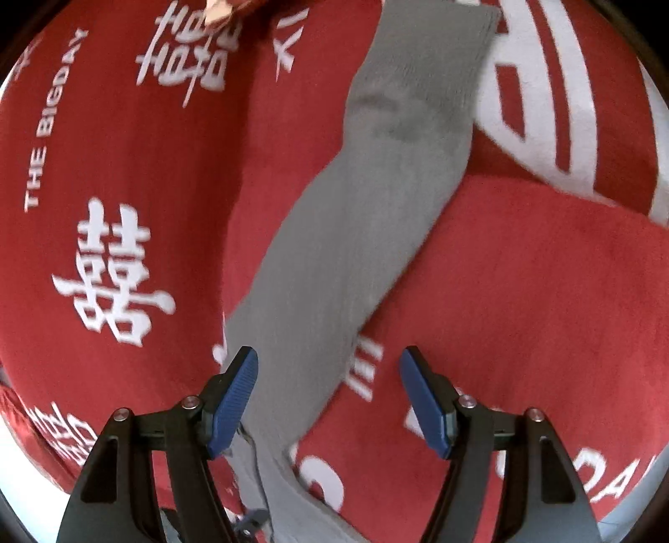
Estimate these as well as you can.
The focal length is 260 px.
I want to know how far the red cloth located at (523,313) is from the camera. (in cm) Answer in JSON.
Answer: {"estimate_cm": 7.1}
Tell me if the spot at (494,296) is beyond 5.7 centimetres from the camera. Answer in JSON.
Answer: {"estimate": true}
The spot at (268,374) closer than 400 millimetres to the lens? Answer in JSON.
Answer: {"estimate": true}
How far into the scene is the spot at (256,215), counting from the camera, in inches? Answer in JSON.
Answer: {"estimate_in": 9.0}
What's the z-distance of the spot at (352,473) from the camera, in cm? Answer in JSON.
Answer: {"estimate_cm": 13.2}
